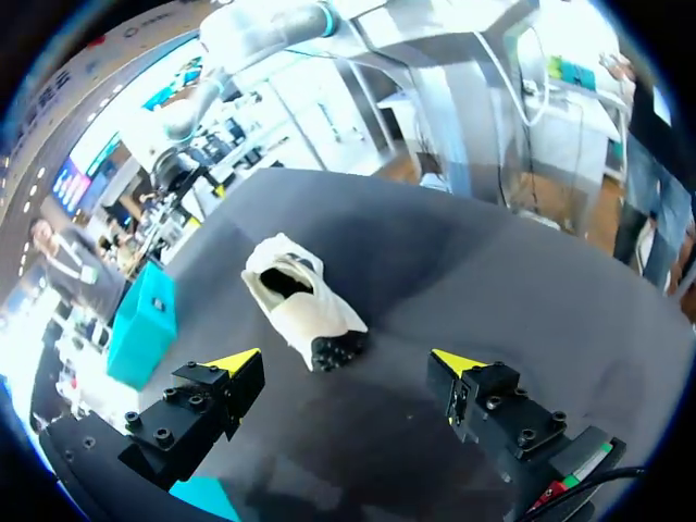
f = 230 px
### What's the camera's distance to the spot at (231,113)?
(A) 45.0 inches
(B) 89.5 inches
(B)

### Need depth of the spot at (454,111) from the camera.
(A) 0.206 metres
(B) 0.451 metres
(B)

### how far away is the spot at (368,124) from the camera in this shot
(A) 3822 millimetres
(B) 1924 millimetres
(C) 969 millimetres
(B)

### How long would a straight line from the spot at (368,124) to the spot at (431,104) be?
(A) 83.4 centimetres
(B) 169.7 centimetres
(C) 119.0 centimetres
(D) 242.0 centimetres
(B)

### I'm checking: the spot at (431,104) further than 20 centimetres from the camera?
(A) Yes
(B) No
(A)

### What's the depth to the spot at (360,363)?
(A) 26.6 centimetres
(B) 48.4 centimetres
(A)

